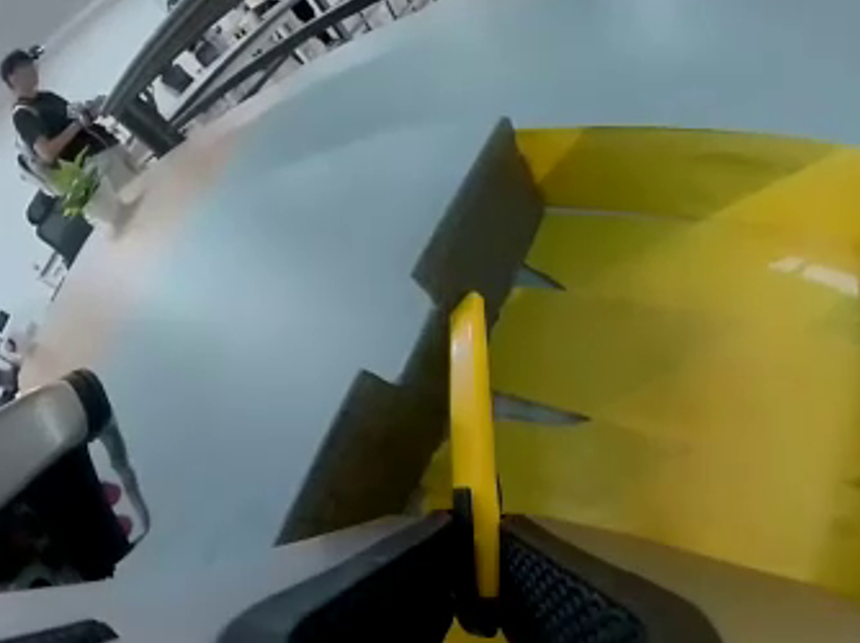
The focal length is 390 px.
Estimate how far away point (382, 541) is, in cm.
8.3
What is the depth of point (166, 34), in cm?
70.7
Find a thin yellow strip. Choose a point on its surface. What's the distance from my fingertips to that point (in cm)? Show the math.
Where the fingertips would meet: at (452, 508), depth ≈ 10.7 cm
Thin yellow strip: at (469, 410), depth ≈ 11.0 cm
Forward = object depth − fingertip depth = 11.0 − 10.7 = 0.3 cm
Right of the fingertips ≈ 0.5 cm
Down from the fingertips ≈ -2.9 cm
Straight-line distance = √(forward² + right² + down²) = √(0.3² + 0.5² + (-2.9)²) = 3.0 cm
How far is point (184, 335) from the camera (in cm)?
30.3
